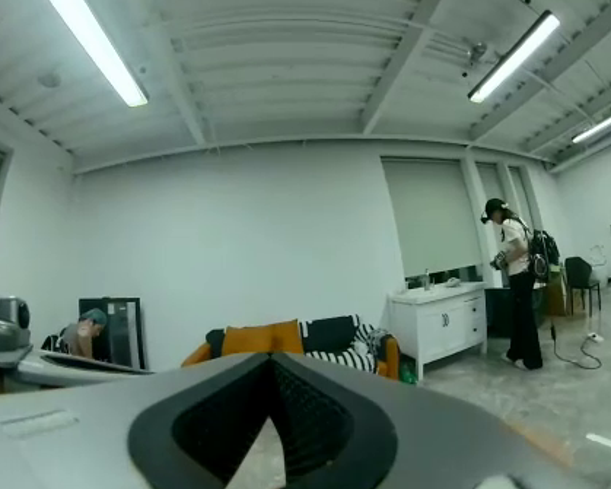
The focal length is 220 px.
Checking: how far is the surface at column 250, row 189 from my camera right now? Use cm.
Around 228.6 cm.
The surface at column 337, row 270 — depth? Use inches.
Around 89.9 in.
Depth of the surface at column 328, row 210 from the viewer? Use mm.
Around 2382 mm.
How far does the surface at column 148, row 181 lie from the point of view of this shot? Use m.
Around 2.108 m.
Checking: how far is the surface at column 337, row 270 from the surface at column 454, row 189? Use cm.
Around 217.8 cm.
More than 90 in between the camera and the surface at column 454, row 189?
Yes.
